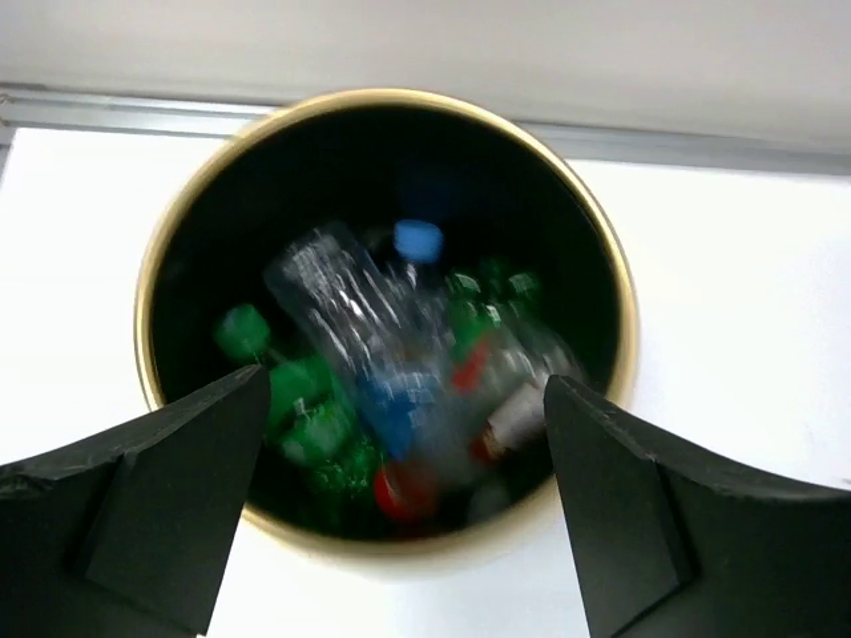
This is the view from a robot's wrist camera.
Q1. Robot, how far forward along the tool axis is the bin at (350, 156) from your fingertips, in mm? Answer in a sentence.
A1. The fingertips would come level with the bin at (350, 156) after a forward move of 183 mm.

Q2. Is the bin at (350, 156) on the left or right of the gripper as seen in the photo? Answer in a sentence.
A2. Aligning the TCP with the bin at (350, 156) requires a shift to the left.

